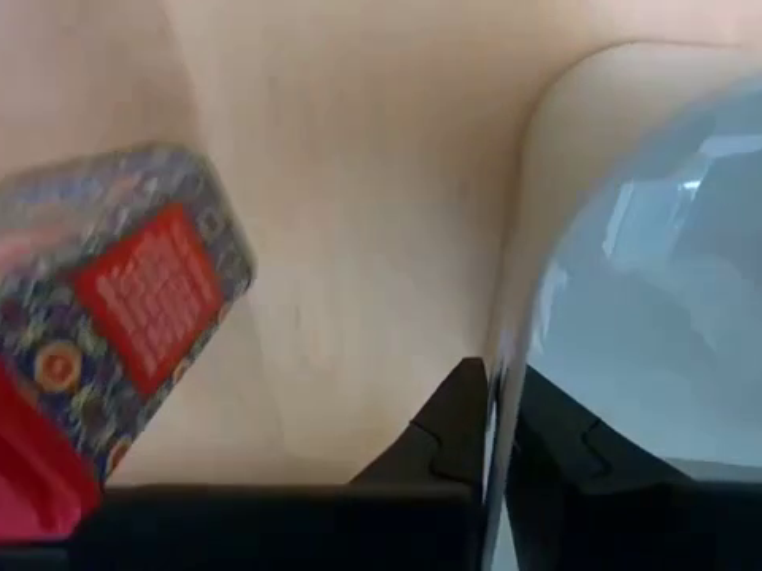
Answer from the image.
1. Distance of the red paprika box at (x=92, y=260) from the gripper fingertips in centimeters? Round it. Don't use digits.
Eight centimetres.
